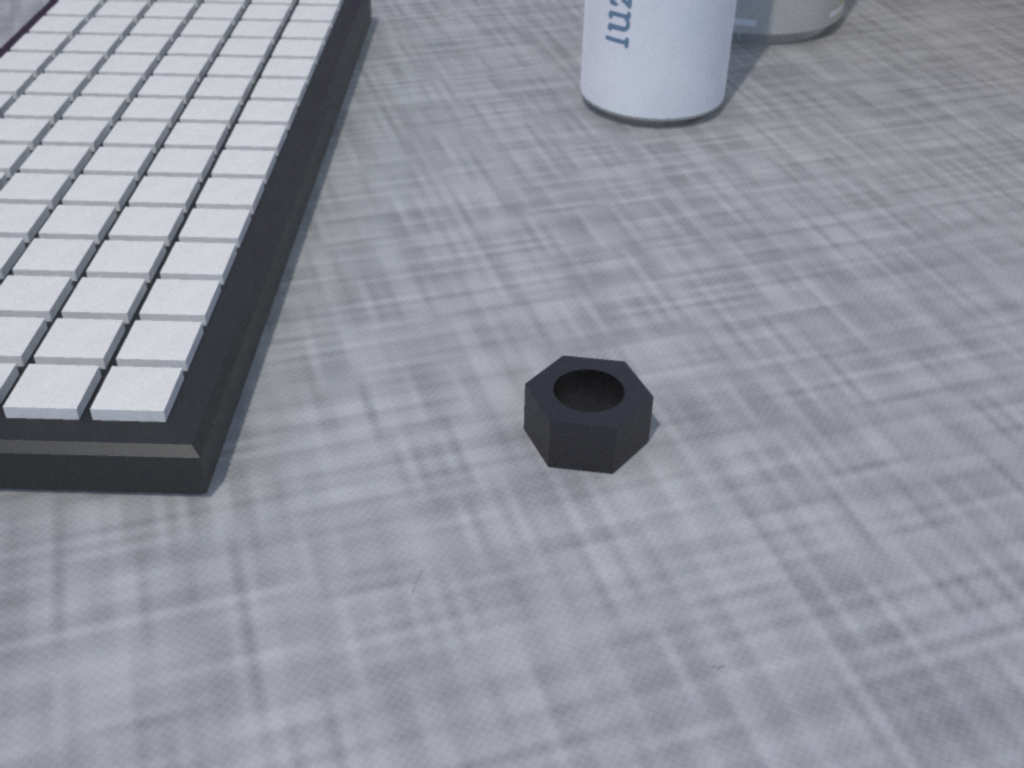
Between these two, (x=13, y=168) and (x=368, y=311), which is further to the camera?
(x=13, y=168)

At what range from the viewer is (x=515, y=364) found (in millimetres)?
297

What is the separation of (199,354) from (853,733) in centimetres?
16.6

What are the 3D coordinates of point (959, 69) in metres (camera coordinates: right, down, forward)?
(0.179, -0.126, 0.465)

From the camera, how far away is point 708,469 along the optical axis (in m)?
0.265

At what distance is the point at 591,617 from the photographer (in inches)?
9.00

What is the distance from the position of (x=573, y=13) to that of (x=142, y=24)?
0.601 feet

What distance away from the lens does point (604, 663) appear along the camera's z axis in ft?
0.720

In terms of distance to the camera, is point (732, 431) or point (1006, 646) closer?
point (1006, 646)

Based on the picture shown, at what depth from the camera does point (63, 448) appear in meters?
0.247

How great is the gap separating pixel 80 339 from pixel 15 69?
0.180 metres

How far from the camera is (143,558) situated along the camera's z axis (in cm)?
24.0

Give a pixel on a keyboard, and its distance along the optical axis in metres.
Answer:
(151,223), 0.319 metres

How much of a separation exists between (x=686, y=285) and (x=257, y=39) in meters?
0.204

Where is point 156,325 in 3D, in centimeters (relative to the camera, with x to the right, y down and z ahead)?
(-8.5, -1.4, 27.8)

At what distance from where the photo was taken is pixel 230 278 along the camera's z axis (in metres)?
0.302

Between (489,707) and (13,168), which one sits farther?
(13,168)

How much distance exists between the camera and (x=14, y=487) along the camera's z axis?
25.3 cm
